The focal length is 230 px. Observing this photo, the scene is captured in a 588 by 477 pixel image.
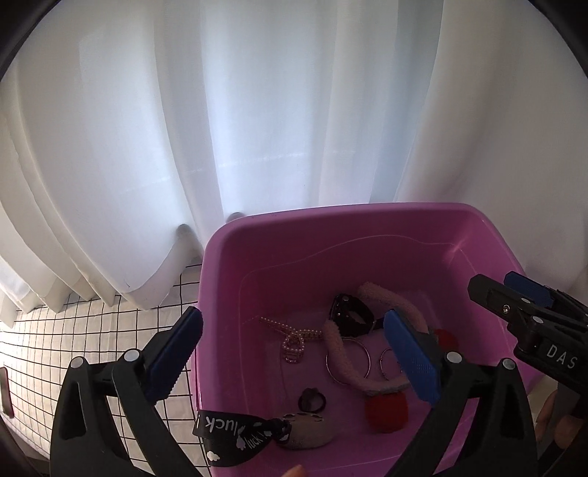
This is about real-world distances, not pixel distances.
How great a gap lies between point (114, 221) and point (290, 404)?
0.340m

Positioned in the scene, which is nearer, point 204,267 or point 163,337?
point 163,337

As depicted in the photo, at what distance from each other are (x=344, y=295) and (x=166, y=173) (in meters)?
0.308

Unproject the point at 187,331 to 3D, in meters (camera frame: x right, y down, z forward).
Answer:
(-0.047, 0.039, 0.087)

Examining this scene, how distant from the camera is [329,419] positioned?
229 mm

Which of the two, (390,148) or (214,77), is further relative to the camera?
(390,148)

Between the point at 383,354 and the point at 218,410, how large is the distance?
26.5 centimetres

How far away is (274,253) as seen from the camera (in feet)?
0.760

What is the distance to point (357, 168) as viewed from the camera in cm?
23.9

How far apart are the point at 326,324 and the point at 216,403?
0.231 m

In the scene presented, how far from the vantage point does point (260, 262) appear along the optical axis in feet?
0.770

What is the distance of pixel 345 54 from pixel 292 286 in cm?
26.5

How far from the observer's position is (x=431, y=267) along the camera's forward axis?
1.005 ft

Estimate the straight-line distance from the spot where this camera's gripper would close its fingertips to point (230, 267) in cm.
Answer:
9.2

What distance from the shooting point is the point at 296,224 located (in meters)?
0.212

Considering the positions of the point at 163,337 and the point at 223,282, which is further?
the point at 223,282

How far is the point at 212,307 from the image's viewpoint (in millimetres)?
149

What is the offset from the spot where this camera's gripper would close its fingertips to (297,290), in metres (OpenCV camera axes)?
(0.005, 0.024, 0.155)

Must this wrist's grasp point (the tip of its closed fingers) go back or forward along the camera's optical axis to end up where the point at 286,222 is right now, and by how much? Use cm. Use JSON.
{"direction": "forward", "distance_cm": 7.8}

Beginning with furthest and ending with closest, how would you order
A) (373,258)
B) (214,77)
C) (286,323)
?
(286,323), (373,258), (214,77)

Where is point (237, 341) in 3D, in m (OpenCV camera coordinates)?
(-0.050, 0.086, 0.184)

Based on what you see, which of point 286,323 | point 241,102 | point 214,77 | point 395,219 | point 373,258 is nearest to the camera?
point 214,77

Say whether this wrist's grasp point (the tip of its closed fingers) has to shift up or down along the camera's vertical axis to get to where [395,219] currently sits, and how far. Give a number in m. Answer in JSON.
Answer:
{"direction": "up", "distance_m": 0.063}

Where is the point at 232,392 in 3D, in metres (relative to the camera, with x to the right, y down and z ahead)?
(-0.045, 0.108, 0.135)

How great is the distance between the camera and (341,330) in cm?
30.9

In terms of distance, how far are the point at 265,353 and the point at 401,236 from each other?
238mm

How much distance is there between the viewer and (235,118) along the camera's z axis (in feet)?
0.676
